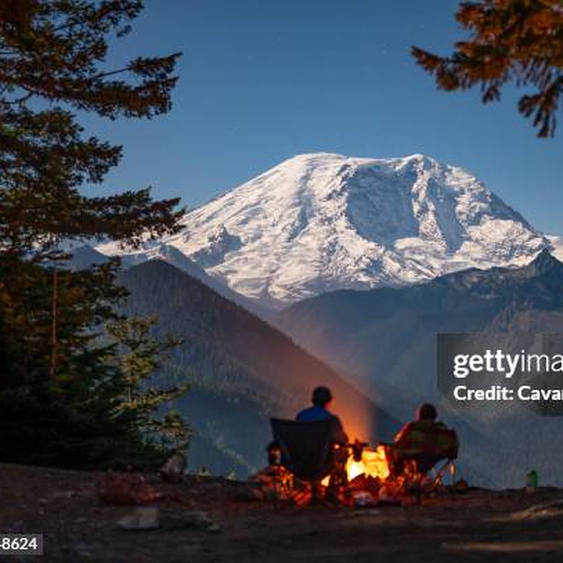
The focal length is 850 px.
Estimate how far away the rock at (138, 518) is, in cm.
668.8
